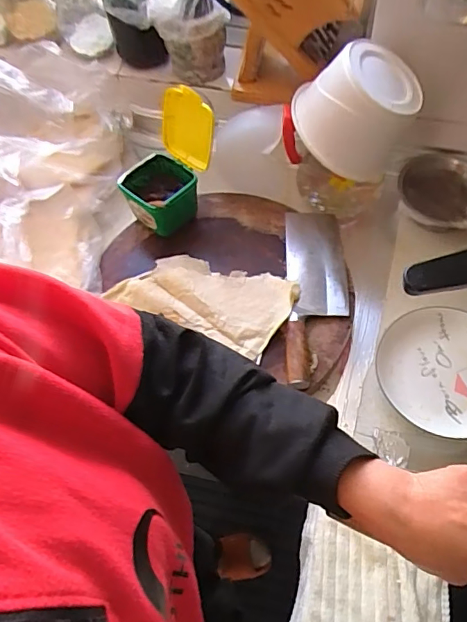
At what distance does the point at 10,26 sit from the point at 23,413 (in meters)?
0.911

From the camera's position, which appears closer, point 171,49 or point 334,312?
point 334,312

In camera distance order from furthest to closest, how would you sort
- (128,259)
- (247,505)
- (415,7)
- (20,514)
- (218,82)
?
1. (247,505)
2. (218,82)
3. (128,259)
4. (415,7)
5. (20,514)

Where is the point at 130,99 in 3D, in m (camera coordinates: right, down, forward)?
(-0.183, -0.383, 0.945)

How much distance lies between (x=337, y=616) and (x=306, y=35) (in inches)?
32.02

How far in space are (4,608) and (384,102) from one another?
27.35 inches

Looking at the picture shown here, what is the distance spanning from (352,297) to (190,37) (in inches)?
19.26

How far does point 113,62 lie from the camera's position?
3.025 ft

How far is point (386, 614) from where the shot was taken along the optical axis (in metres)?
0.529

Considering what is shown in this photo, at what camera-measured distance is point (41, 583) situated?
20.9 cm

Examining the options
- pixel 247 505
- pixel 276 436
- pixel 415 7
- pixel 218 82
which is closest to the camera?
pixel 276 436

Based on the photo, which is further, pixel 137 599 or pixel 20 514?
pixel 137 599

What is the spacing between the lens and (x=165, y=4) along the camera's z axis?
80.1 centimetres

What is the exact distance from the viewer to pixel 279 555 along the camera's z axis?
1.311 m

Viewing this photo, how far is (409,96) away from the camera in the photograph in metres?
0.685

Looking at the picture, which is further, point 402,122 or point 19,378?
point 402,122

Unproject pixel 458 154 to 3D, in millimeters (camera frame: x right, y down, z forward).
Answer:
(400, -275, 853)

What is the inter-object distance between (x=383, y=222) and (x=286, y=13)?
34.9cm

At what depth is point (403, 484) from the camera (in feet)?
1.056

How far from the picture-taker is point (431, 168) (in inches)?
33.75

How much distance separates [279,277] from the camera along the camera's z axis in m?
0.743

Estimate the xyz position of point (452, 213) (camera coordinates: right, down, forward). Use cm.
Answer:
(36.0, -15.7, 78.1)

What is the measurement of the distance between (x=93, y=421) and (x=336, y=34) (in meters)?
0.707
